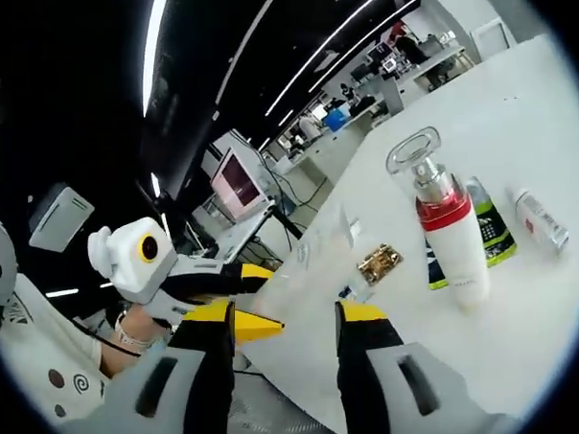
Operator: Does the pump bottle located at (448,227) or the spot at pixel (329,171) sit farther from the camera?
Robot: spot at pixel (329,171)
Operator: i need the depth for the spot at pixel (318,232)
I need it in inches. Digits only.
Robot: 22.3
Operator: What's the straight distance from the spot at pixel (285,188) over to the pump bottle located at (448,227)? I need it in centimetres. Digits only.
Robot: 389.2
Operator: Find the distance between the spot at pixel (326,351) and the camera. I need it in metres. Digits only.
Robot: 0.227
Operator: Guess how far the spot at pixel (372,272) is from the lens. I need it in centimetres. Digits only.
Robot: 28.4
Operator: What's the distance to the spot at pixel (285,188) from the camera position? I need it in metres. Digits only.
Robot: 3.940
